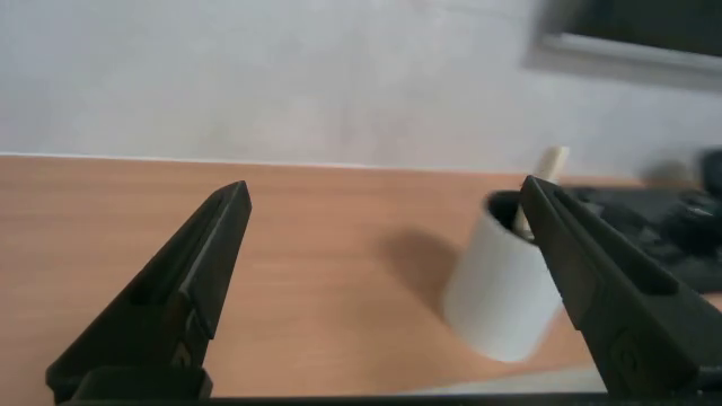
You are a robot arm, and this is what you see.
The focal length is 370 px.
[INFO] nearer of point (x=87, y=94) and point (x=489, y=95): point (x=87, y=94)
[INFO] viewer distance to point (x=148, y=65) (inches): 27.7
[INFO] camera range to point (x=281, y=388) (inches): 16.6
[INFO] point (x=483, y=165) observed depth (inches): 41.7
